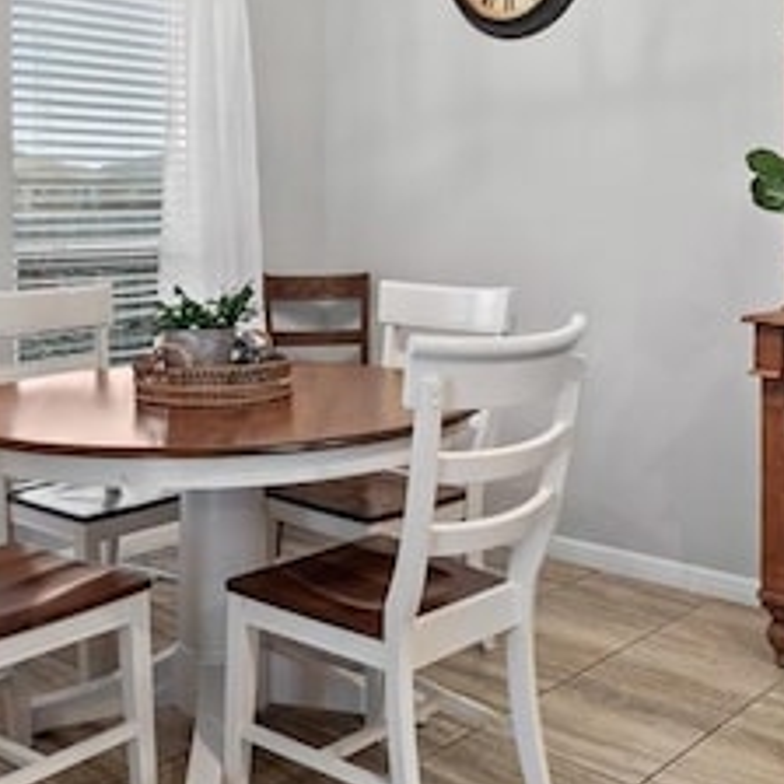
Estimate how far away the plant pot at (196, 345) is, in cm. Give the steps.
Edge pixels: (156, 347), (236, 346)
Physical size ≈ 17.9 cm
Size in the image = √((236 - 156)² + (347 - 346)²) = 80 px
Focal length ≈ 1170 px
Depth = focal length · physical size / size in the image = 1170 · 17.9 / 80 = 261.8 cm
